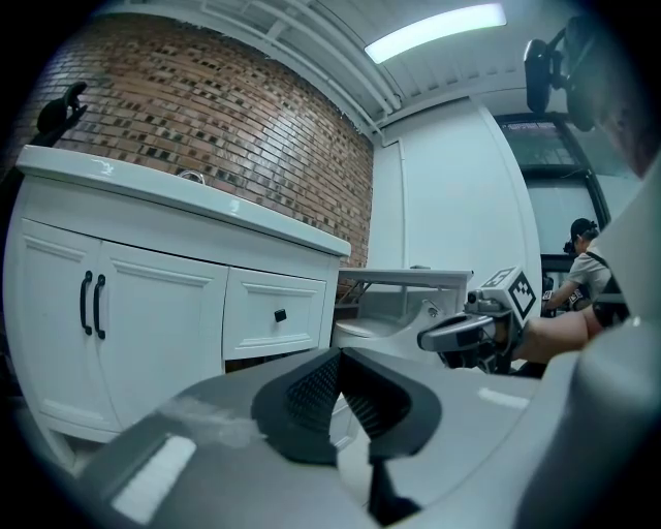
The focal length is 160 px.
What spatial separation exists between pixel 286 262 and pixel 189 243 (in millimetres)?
236

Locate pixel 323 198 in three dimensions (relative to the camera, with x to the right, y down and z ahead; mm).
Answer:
(-65, -493, 1077)

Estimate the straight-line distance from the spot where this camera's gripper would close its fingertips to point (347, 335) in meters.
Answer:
0.736

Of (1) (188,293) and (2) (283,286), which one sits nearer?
(1) (188,293)

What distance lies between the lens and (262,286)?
0.363m

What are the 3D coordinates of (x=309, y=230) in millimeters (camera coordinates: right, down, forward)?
(-64, -98, 419)

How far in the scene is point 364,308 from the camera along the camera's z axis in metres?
1.278

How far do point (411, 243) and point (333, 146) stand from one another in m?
1.050

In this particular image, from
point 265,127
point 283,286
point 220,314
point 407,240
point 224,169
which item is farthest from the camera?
point 407,240

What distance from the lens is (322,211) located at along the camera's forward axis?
3.519 ft

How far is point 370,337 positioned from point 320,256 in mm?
474

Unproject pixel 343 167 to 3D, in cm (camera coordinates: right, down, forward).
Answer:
(9.2, -85.8, 121.8)

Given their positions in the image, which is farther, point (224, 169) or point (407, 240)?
point (407, 240)

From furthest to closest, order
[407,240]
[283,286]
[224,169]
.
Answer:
[407,240] > [224,169] > [283,286]

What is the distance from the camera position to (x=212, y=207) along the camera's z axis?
0.826ft

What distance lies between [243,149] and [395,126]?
1.751 m

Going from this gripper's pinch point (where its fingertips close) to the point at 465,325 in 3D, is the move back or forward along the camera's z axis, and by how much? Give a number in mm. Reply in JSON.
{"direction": "forward", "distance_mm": 49}

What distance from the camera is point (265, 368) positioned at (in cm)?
7.7

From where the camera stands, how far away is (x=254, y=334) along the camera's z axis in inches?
13.76

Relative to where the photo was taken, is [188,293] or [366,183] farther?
[366,183]

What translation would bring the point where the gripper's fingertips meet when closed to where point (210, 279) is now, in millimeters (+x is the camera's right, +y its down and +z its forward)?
(-269, -26, 172)

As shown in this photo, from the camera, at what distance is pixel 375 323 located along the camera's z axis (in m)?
0.886

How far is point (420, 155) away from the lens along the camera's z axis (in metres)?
1.183

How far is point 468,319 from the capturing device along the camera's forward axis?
7.41 inches

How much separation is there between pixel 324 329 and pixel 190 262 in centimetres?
42.2

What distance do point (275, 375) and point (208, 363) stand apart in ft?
1.181

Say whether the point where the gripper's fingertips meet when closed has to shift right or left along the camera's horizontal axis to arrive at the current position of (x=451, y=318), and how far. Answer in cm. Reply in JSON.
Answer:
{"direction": "right", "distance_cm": 18.4}
